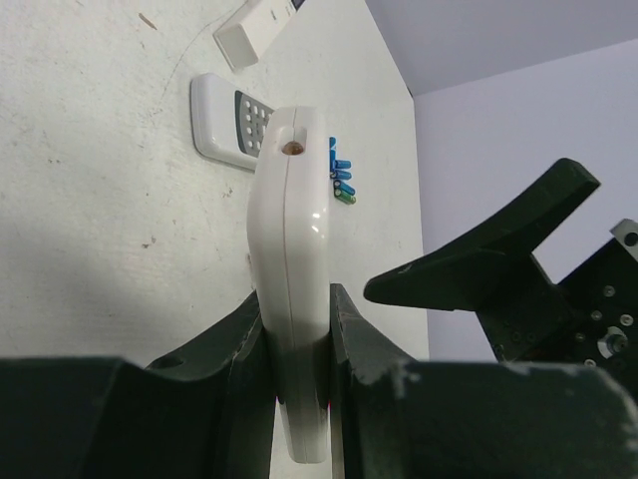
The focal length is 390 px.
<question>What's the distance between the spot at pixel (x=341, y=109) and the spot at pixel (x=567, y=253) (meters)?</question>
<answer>0.529 m</answer>
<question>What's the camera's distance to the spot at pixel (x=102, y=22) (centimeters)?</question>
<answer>20.0 cm</answer>
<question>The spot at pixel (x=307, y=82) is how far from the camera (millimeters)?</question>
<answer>410 mm</answer>
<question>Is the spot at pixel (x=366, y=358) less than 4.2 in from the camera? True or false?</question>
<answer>True</answer>
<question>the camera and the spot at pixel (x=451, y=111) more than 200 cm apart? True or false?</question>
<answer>False</answer>
